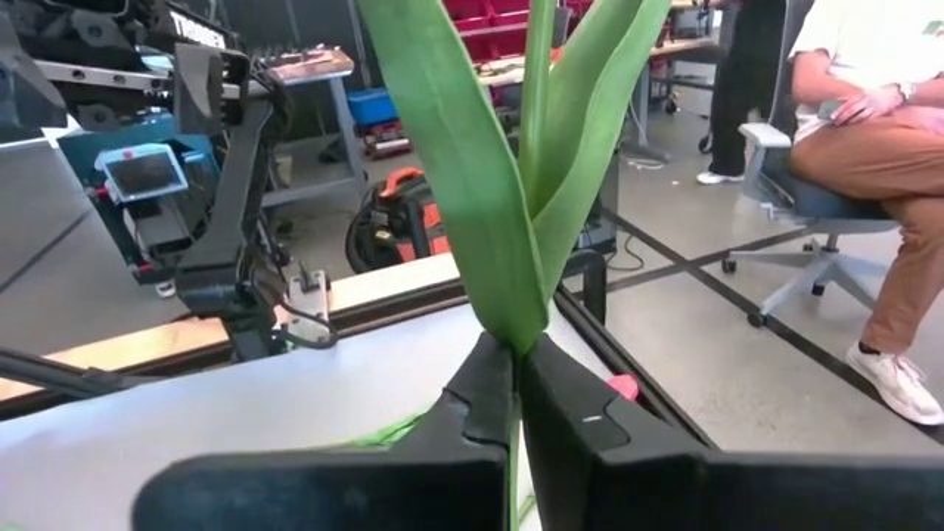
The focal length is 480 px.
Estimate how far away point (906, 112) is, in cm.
138.6
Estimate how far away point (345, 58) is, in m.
2.485
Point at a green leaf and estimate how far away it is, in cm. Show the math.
Location: (444, 108)
Edge pixels: (429, 181), (508, 150)
Size in the image = √((508 - 429)² + (181 - 150)²) = 85 px
Real size ≈ 1.7 cm
Distance = focal length × real size / size in the image = 480 × 1.7 / 85 = 9.6 cm
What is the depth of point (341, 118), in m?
2.572
